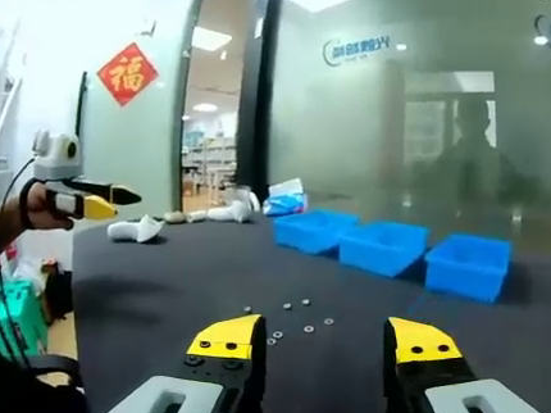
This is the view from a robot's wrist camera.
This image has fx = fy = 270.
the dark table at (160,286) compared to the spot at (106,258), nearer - the dark table at (160,286)
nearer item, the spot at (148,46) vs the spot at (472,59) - the spot at (472,59)
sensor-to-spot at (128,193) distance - 0.364 m
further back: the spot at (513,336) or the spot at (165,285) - the spot at (165,285)
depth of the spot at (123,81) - 1.446 m
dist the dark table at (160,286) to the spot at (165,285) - 0.008 m
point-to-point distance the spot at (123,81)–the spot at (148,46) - 0.292 m
